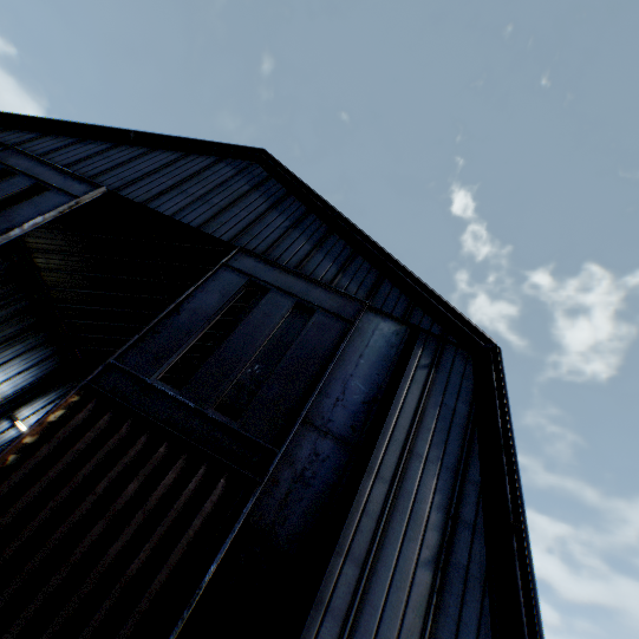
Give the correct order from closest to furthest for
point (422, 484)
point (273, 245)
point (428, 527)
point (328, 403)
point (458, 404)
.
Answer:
point (428, 527) → point (422, 484) → point (328, 403) → point (458, 404) → point (273, 245)

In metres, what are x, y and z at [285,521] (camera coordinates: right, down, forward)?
(-0.67, 3.93, 7.31)

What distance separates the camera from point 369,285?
41.0 ft

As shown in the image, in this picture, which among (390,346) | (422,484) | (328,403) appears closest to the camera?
(422,484)

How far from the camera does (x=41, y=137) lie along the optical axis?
15.6 meters

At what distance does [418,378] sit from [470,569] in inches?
173

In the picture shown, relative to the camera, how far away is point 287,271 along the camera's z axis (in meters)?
12.1

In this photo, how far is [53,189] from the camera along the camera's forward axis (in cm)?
1307

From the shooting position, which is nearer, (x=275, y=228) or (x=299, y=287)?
(x=299, y=287)

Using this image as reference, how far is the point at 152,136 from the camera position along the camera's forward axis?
16593 mm

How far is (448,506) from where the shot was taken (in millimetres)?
8016

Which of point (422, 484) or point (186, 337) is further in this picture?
point (186, 337)

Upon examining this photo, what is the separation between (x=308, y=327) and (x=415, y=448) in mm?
4156

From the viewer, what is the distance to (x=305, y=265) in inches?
499

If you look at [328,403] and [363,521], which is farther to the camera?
[328,403]

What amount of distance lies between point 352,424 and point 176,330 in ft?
16.7

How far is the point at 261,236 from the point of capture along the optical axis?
526 inches

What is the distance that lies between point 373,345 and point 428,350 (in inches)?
64.2

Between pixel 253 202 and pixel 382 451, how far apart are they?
1055 centimetres

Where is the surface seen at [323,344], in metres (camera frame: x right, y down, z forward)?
(0.10, 0.67, 10.26)

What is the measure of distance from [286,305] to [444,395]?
5021 mm

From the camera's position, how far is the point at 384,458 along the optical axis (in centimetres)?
851

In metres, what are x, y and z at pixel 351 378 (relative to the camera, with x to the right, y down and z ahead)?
(0.83, 1.54, 9.83)
